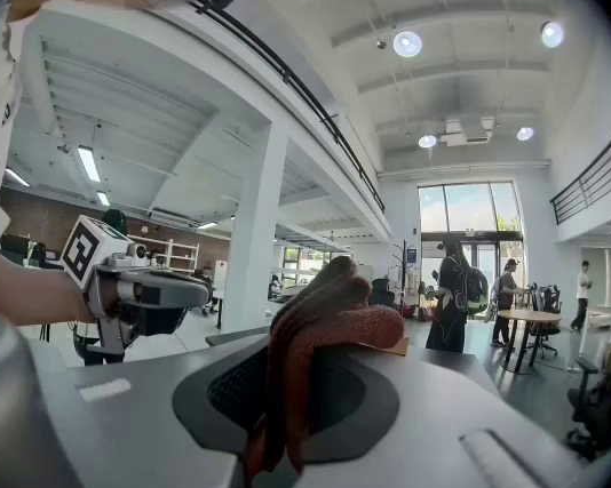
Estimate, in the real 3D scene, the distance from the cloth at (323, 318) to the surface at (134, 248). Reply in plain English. Around 25 centimetres, point to point.
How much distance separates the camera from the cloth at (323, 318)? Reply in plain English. The camera is 8 centimetres from the cloth at (323, 318).
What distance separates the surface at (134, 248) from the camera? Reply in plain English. 17 centimetres from the camera.
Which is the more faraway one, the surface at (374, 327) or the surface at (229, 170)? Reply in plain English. The surface at (229, 170) is further away.
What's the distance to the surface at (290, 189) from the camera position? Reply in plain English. Depth: 355 centimetres.
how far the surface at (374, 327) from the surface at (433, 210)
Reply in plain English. Looks like 770 centimetres.
